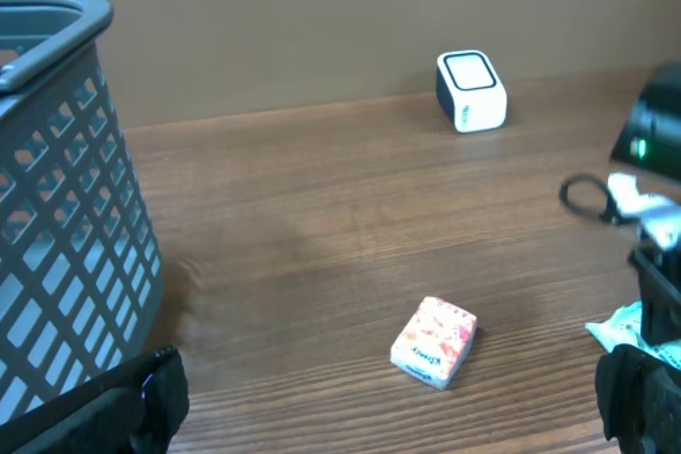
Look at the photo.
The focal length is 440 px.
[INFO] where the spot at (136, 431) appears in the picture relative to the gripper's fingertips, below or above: Below
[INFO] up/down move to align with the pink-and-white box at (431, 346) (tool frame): Down: 21.1 cm
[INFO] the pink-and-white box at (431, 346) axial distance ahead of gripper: 23.1 cm
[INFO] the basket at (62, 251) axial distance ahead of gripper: 16.6 cm
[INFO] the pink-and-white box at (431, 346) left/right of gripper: Right
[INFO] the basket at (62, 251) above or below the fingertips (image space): Above
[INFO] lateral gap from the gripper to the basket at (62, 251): Left: 21.4 cm
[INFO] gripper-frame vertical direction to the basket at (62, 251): Down
